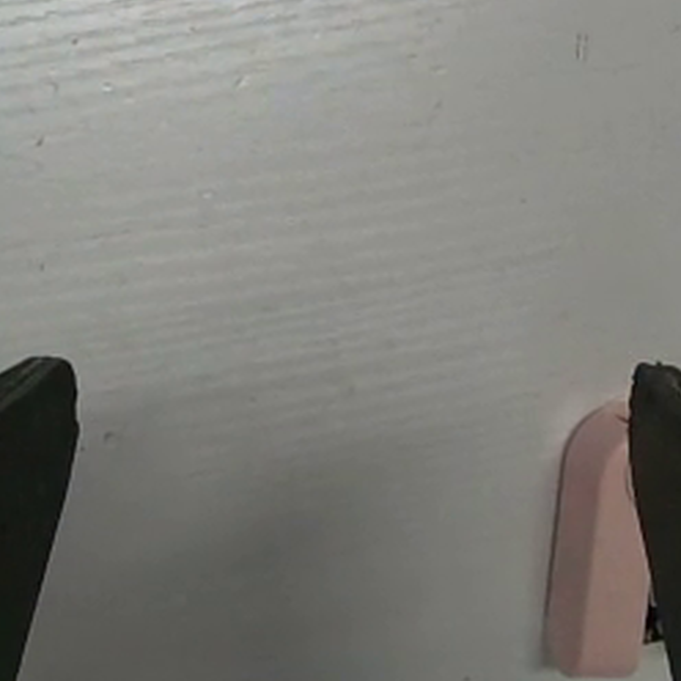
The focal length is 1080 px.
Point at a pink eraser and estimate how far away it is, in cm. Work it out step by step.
Pixel: (599, 597)
Opposite edges: (598, 410), (598, 676)
Size in pixels = 676 − 410 = 266 px
Actual size ≈ 6.2 cm
Distance = focal length × actual size / size in pixels = 1080 × 6.2 / 266 = 25.2 cm
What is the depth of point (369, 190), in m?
0.251
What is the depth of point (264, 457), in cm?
25.0
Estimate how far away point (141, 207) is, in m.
0.238
